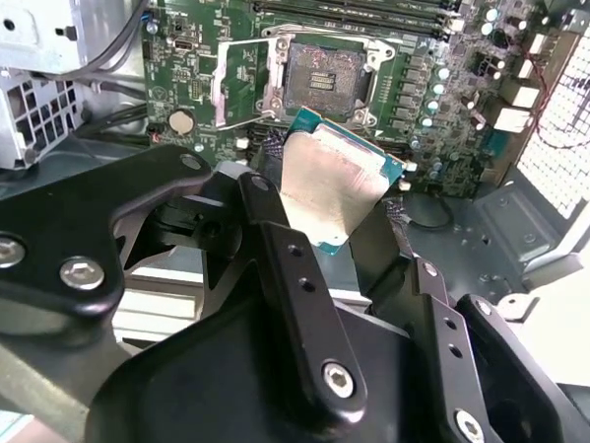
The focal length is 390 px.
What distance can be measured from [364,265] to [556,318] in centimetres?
18.9

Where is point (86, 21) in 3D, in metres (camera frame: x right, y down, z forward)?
(-0.165, -0.158, 0.303)

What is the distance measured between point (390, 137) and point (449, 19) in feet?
0.33

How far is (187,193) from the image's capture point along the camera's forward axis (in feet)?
0.33

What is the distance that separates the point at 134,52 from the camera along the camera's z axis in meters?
0.32

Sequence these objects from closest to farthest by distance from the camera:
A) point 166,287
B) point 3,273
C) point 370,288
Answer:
point 3,273 → point 370,288 → point 166,287

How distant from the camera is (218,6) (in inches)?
11.11

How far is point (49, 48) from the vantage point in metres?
0.22

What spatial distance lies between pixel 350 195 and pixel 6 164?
25.8cm

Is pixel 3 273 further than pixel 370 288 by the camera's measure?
No

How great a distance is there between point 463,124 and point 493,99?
30mm

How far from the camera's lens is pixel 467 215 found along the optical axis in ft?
1.07

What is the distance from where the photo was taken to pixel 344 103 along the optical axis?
31.9cm

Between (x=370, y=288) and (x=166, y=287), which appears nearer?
(x=370, y=288)

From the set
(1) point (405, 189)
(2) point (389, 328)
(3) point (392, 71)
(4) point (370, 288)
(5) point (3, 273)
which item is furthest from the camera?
(1) point (405, 189)

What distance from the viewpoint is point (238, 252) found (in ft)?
0.31

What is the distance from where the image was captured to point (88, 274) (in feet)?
0.21

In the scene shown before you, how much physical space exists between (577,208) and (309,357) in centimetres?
25.1

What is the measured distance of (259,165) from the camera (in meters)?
0.13

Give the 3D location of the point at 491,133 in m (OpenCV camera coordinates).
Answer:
(0.169, -0.075, 0.331)

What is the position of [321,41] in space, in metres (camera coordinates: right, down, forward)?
(0.020, -0.136, 0.293)

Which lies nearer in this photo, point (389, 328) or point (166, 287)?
point (389, 328)
